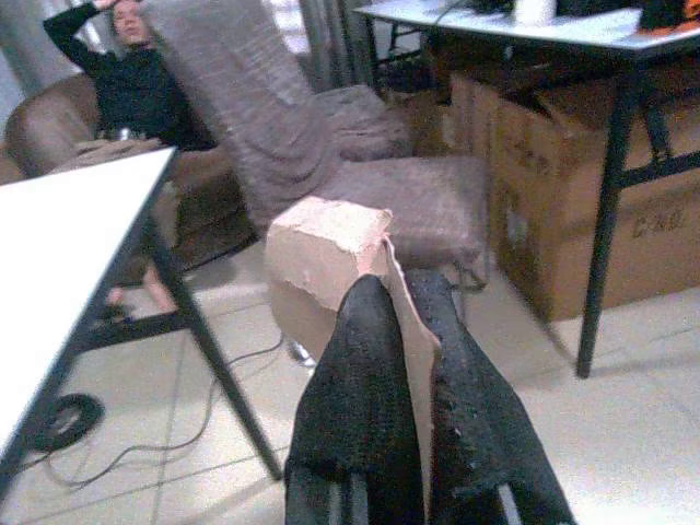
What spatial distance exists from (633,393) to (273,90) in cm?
104.3

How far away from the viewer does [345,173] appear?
3.751 ft

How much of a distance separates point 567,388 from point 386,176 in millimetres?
638

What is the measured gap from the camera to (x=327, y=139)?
3.812 ft

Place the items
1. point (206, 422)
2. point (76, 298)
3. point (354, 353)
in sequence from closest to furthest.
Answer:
point (354, 353)
point (76, 298)
point (206, 422)

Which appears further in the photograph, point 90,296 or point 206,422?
point 206,422

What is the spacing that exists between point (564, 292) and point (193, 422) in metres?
0.977

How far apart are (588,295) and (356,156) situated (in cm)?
71.2

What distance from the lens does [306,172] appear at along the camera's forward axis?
41.48 inches

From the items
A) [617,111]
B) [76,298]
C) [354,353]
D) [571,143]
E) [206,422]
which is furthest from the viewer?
[206,422]

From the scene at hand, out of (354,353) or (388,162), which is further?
(388,162)

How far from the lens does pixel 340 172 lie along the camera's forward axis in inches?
45.40

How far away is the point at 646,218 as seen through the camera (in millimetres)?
1006

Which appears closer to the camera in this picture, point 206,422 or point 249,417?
point 249,417

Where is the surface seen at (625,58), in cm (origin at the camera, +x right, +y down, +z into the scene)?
(39.0, -29.1, 63.1)

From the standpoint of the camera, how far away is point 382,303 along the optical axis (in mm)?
82

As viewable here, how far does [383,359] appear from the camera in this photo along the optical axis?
0.068m

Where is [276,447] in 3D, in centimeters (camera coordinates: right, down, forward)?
(-17.2, 42.2, 101.7)

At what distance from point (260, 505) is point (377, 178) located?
0.763 m

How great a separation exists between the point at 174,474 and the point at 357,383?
1119 millimetres

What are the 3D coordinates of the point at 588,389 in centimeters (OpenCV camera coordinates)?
(52.7, 28.3, 98.5)

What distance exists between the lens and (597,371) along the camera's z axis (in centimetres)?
102.0

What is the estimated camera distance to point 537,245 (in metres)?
1.098
